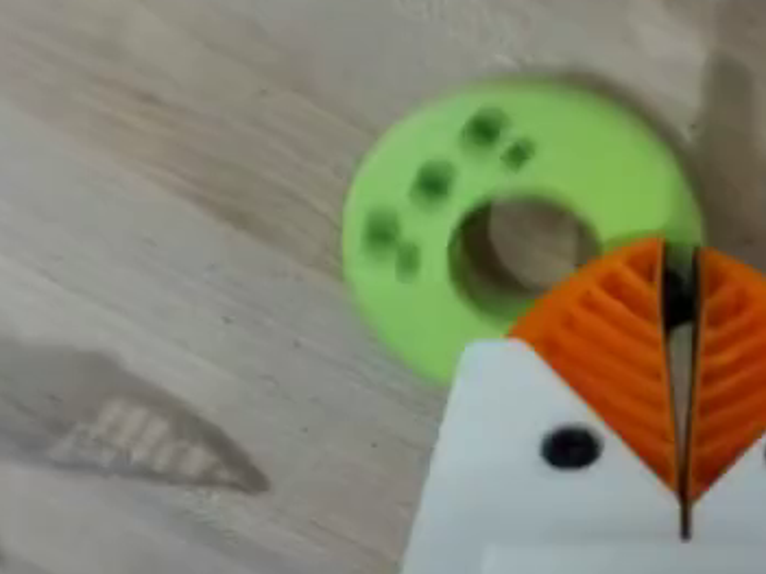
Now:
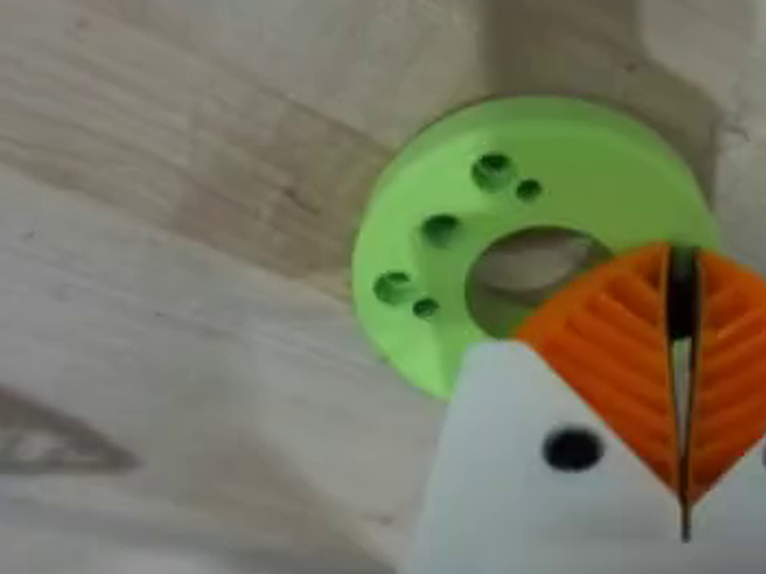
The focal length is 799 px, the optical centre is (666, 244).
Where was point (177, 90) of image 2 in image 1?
[325, 147]
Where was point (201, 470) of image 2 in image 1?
[319, 499]
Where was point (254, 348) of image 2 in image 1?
[369, 382]
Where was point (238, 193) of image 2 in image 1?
hidden
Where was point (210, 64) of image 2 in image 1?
[350, 125]
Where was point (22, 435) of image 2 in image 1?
[188, 449]
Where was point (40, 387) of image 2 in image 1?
[205, 403]
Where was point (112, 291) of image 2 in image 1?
[264, 319]
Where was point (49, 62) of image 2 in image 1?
[238, 124]
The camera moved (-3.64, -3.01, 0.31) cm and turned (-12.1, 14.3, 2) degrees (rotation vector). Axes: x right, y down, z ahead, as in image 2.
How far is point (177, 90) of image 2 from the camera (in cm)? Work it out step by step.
Match in image 1: (325, 147)
Lens distortion: small
With the camera's turn undone = (325, 147) rotated by (12.1, -14.3, -2) degrees = (19, -45)
Parallax in x = 19 − 177 = -158 px
Pixels from centre = 19 − 666 = -647 px
Depth = (focal length × move right − pixels from centre × move ahead) / parallax = (799 × (-3.64) − (-647) × 0.31) / (-158) = (-2908.36 − (-200.57)) / (-158) = -2707.79 / (-158) = 17.1 cm
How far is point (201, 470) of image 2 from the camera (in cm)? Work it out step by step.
Match in image 1: (319, 499)
Lens distortion: small
With the camera's turn undone = (319, 499) rotated by (12.1, -14.3, -2) degrees = (80, 363)
Parallax in x = 80 − 201 = -121 px
Pixels from centre = 80 − 666 = -586 px
Depth = (focal length × move right − pixels from centre × move ahead) / parallax = (799 × (-3.64) − (-586) × 0.31) / (-121) = (-2908.36 − (-181.66)) / (-121) = -2726.7 / (-121) = 22.5 cm
